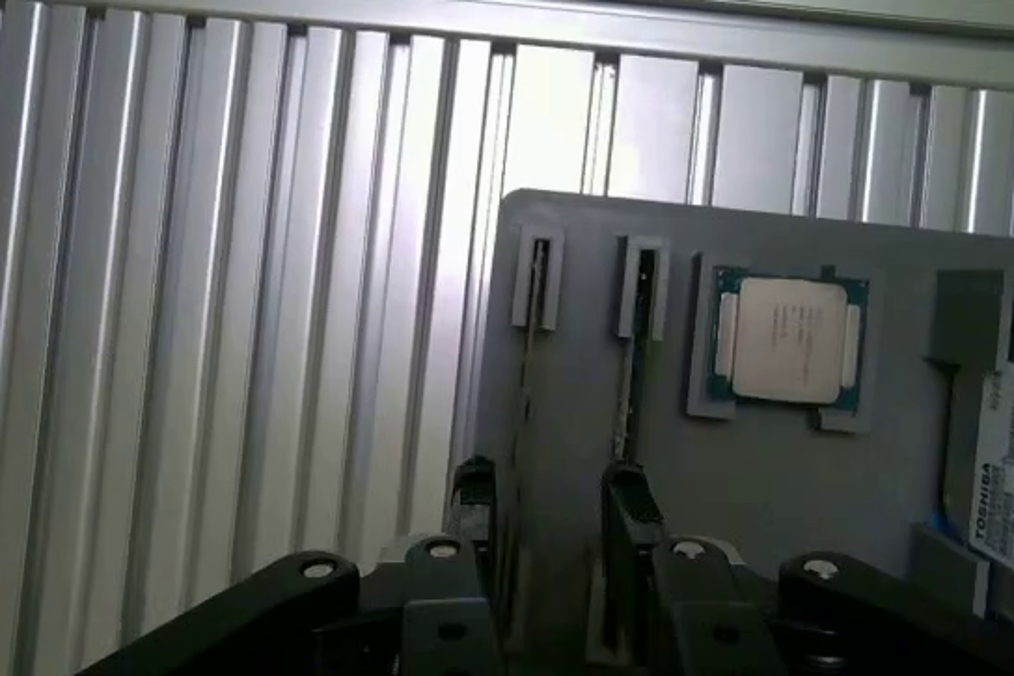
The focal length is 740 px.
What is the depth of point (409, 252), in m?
0.281
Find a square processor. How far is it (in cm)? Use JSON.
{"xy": [785, 330], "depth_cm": 25.2}
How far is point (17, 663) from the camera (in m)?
0.279
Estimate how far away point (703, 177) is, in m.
0.278
